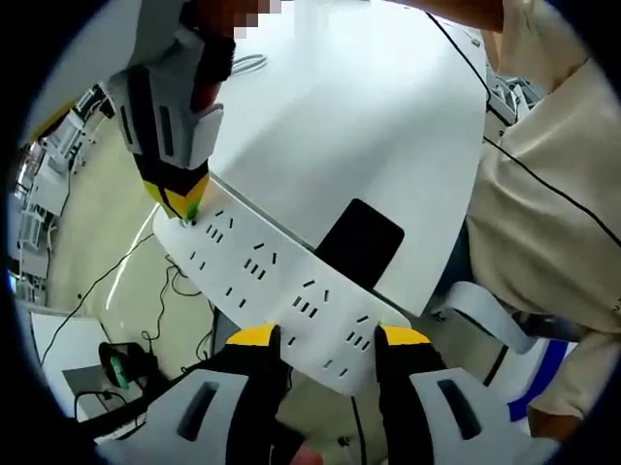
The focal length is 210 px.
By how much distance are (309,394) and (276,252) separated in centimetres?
95.3

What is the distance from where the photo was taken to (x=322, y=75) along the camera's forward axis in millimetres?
205

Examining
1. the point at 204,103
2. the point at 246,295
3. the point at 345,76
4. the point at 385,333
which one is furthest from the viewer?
the point at 345,76

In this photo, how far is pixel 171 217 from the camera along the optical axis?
128mm

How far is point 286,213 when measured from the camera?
153 mm

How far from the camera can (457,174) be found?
6.82 inches

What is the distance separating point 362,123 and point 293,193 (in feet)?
0.338

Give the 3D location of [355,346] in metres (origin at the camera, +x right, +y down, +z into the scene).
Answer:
(0.021, 0.075, 0.118)

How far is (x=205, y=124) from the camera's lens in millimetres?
68

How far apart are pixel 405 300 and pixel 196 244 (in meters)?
0.163

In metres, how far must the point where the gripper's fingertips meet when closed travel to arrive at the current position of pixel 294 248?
0.044

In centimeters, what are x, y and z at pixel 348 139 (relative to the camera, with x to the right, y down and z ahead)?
(2.3, -8.7, 17.5)

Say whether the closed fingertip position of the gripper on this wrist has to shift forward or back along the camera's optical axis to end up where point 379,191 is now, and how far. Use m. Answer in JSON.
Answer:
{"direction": "forward", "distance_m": 0.037}

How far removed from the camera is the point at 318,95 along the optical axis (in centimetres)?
19.2

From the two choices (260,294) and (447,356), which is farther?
(447,356)

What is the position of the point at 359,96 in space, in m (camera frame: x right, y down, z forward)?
(0.040, -0.157, 0.195)

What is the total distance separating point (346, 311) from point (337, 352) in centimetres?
2.9

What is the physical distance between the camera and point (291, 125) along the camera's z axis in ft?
0.580

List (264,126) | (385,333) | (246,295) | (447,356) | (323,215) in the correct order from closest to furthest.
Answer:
(385,333) → (246,295) → (323,215) → (264,126) → (447,356)

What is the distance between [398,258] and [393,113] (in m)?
0.158

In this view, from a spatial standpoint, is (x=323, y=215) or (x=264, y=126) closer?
(x=323, y=215)

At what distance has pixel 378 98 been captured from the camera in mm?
196

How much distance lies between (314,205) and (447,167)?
144 millimetres

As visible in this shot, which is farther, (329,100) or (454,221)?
(329,100)

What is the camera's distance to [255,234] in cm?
13.4

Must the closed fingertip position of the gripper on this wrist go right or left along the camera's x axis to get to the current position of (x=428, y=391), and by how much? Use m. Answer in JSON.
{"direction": "right", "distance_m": 0.037}

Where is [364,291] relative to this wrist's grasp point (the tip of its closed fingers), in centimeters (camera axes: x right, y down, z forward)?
(2.9, -1.2, 0.3)
